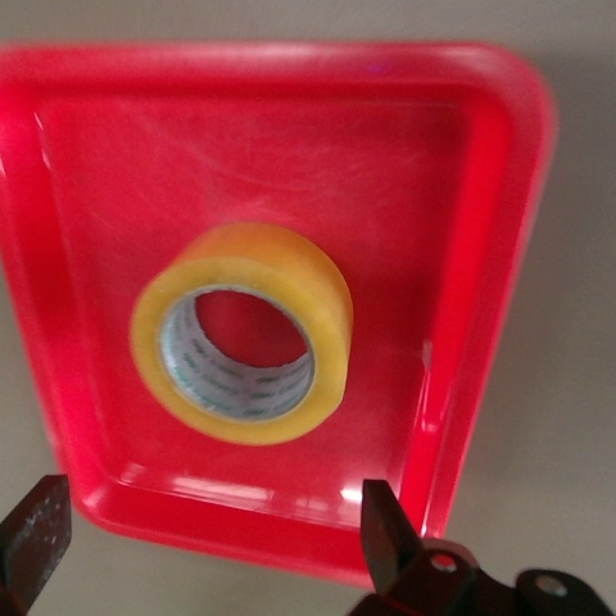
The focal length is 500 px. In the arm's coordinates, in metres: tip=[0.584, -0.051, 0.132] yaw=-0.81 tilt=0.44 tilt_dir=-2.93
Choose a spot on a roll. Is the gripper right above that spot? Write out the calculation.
Roll: at (240, 331)
Spot straight below the gripper: (289, 302)
Error right in the image ≈ -0.030 m
Error up in the image ≈ -0.024 m
Image right, in the arm's axes = (cos(yaw), sin(yaw)) = (cos(-0.81), sin(-0.81)) = (0.689, -0.724)
Image up, in the arm's axes = (-sin(yaw), cos(yaw)) = (0.724, 0.689)
Move = error right · image right + error up · image up = -0.030 · (0.689, -0.724) + (-0.024) · (0.724, 0.689) = (-0.038, 0.005) m
Target = tip + move = (0.584, -0.051) + (-0.038, 0.005) = (0.546, -0.046) m
Distance to move = √((-0.038)² + 0.005²) = 0.038 m
Lined up (within 0.02 m)? 0.038 ≥ 0.02, so no
